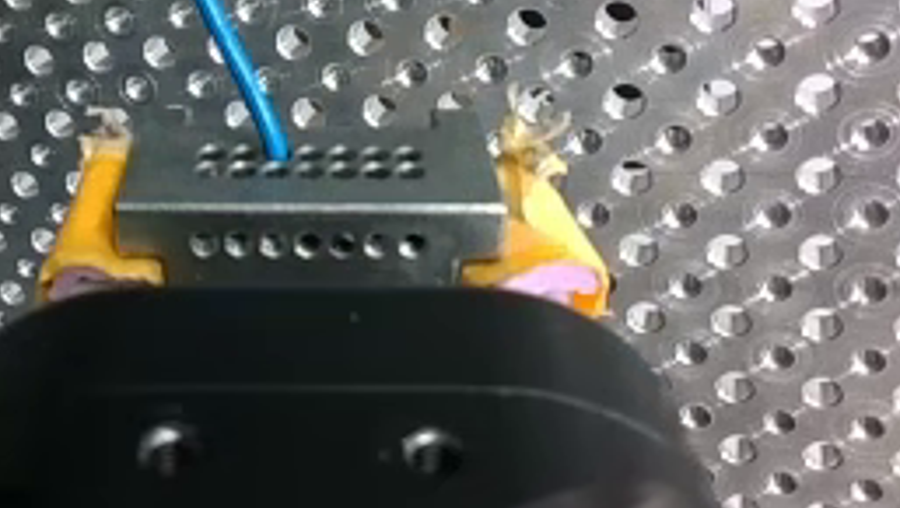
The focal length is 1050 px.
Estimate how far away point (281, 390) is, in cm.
7.9
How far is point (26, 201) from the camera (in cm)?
33.0
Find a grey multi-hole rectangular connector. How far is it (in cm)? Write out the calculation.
Position in the image: (376, 211)
Opposite edges: (116, 205), (498, 196)
Span in pixels = sqrt((498 - 116)^2 + (205 - 196)^2) = 382 px
Real span ≈ 4.3 cm
Distance from the camera = focal length * real span / span in pixels = 1050 * 4.3 / 382 = 11.8 cm
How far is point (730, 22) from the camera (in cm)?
22.8
